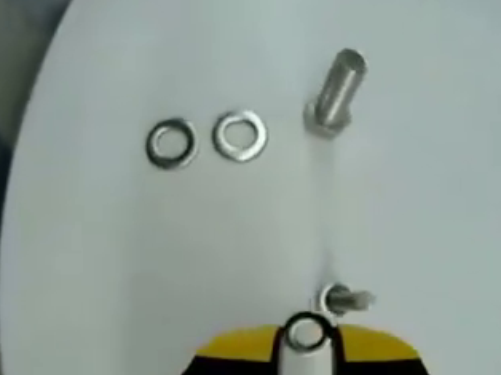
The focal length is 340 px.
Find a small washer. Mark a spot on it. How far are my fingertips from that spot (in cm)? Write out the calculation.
Where the fingertips would meet: pixel (306, 332), depth ≈ 12.5 cm
Small washer: pixel (244, 115), depth ≈ 22.3 cm
Forward = object depth − fingertip depth = 22.3 − 12.5 = 9.8 cm
Right of the fingertips ≈ -3.9 cm
Down from the fingertips ≈ -10.4 cm
Straight-line distance = √(forward² + right² + down²) = √(9.8² + (-3.9)² + (-10.4)²) = 14.8 cm
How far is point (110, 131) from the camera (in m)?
0.204
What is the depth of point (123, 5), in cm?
24.2
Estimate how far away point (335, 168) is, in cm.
22.2
